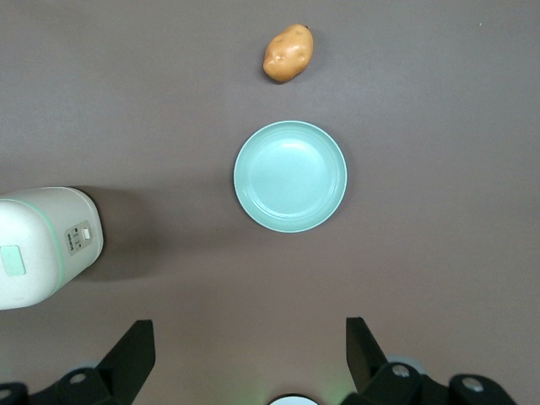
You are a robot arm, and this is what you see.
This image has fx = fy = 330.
From the viewpoint of someone looking out from the camera, is the cooker on their right or left?
left
If objects in the photo were listed from top to bottom, which of the potato or the cooker would come later?
the cooker
If I put my fingers on the left side of the cooker, from the camera's view, are they between the cooker and the potato?
no
